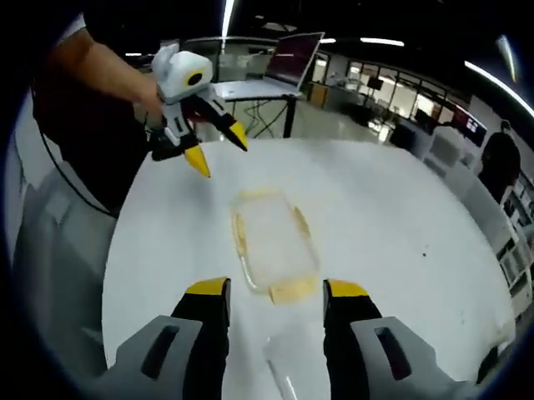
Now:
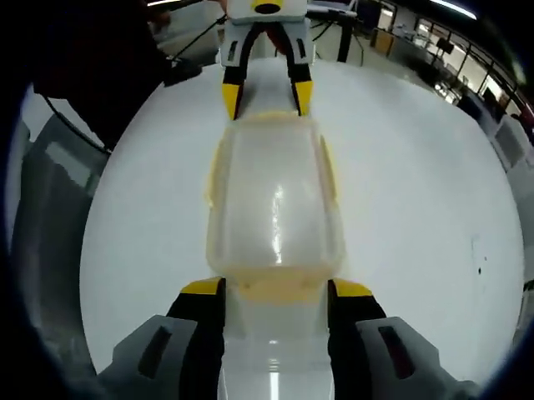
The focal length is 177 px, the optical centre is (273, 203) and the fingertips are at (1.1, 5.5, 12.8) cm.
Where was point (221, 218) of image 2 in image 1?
[247, 261]
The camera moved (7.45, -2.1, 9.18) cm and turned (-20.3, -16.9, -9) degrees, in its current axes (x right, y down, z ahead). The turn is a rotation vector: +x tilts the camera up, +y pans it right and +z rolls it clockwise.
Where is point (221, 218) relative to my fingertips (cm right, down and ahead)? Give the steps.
In image 1: (247, 261)
Lens distortion: small
Corrected for the turn = (247, 261) rotated by (20.3, 16.9, 9) degrees = (296, 196)
Parallax in x = 296 - 221 = 75 px
Pixels from centre = 296 - 273 = 23 px
Depth = (focal length · move right - pixels from centre · move ahead) / parallax = (177 · 7.45 - 23 · 9.18) / 75 = (1318.65 - 211.14) / 75 = 1107.51 / 75 = 14.8 cm
Right of the camera ≈ -4.5 cm
Down from the camera ≈ 1.4 cm
From the fingertips = (right, down, depth) - fingertips = (-4.5, 1.4, 14.8) - (1.1, 5.5, 12.8) = (-5.6, -4.1, 2.0) cm
Between the fingers? no
